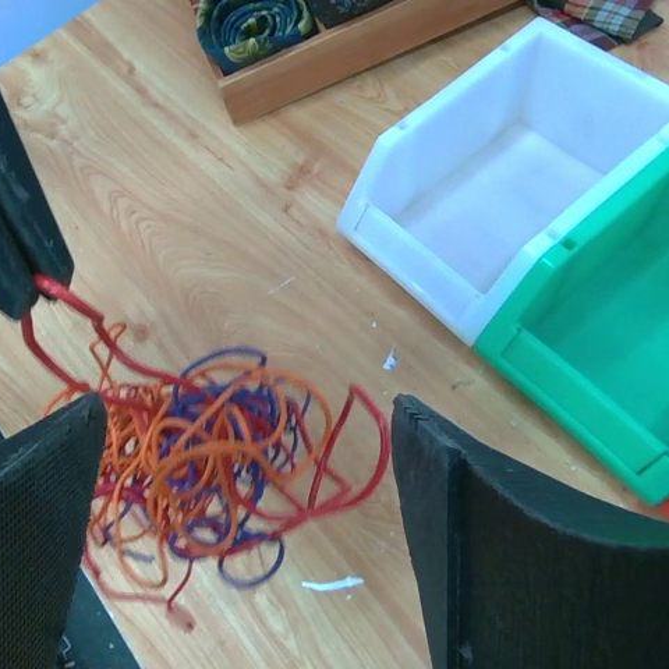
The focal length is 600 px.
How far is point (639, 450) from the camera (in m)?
0.30
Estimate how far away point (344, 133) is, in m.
0.47
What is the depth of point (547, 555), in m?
0.07
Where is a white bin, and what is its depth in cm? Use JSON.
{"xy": [502, 160], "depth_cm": 43.0}
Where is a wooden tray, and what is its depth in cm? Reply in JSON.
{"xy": [350, 48], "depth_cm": 46.1}
